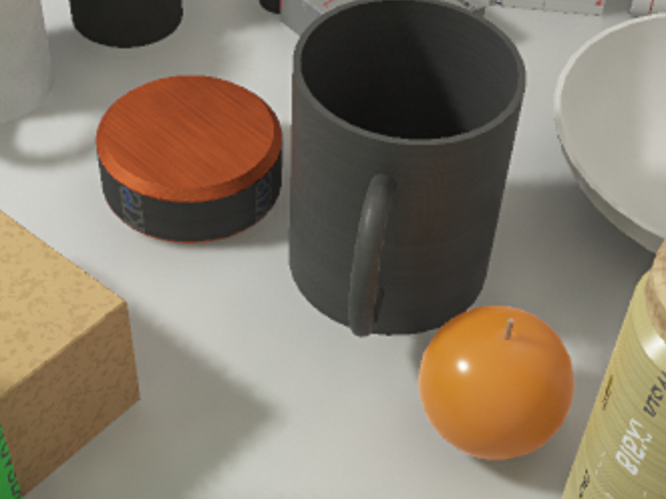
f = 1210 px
[request] Can you tell how far the mug at 423,184 is from the camera?
[reply] 46.0 cm
[request] What's the distance from my viewpoint to the can at 190,157?
[reply] 54.7 cm
[request] Between the can at 190,157 and the mug at 423,184, what's the distance?
[reply] 13.2 cm
[request] Depth-wise, the surface at 330,276 or the surface at 614,359: which comes first?
[reply] the surface at 614,359
